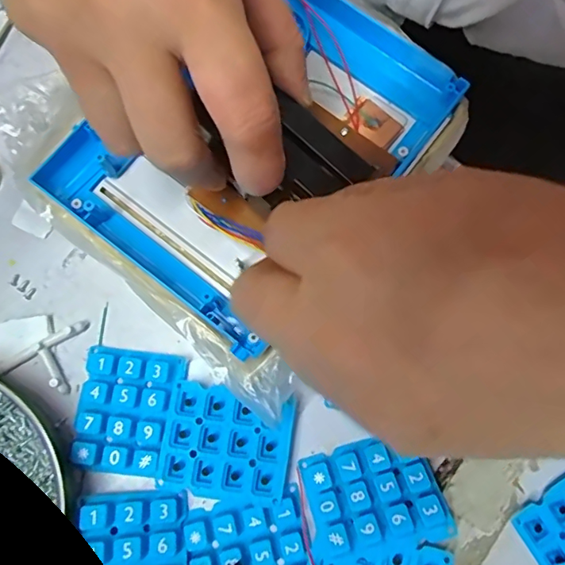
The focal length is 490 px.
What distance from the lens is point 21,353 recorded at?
0.820ft

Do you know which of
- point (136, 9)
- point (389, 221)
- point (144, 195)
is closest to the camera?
point (389, 221)

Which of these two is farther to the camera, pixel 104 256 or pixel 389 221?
pixel 104 256

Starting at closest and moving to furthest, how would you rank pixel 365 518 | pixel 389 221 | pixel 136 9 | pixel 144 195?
pixel 389 221, pixel 136 9, pixel 365 518, pixel 144 195

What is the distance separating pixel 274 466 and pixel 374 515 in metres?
0.049

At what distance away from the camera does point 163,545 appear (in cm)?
21.9

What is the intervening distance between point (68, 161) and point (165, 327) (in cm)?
9.2

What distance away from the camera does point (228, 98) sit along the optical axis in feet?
0.489

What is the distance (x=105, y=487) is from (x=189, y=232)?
13.1 centimetres

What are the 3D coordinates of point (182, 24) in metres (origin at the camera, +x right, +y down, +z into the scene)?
(-0.029, -0.074, 0.141)

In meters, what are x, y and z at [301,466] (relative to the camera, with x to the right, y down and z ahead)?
(0.009, 0.089, 0.239)

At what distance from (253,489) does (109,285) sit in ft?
0.412

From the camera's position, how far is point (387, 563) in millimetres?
214

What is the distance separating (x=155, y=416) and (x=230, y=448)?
39 millimetres

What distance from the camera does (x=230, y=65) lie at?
14.6 centimetres

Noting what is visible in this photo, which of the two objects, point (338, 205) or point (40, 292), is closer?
point (338, 205)

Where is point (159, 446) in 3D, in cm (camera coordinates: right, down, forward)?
(-5.8, 7.8, 23.3)

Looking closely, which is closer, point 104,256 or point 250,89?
point 250,89

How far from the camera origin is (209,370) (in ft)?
0.817

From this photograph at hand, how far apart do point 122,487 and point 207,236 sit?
0.130 metres

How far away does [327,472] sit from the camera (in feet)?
0.749

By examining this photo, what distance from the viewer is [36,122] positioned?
25.8cm

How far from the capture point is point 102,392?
239 mm
